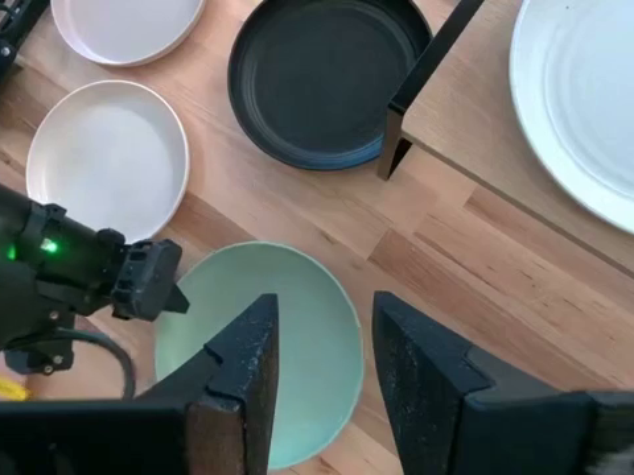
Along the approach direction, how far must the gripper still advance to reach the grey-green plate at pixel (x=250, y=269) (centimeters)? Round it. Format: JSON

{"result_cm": 29}

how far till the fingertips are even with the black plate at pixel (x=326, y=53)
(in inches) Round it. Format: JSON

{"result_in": 15}

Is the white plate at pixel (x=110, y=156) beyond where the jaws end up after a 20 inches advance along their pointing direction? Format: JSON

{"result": false}

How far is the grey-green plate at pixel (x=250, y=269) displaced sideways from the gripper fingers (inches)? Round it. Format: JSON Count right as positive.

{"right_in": -2}

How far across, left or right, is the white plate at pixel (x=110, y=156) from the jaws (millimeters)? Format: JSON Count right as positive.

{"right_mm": -204}

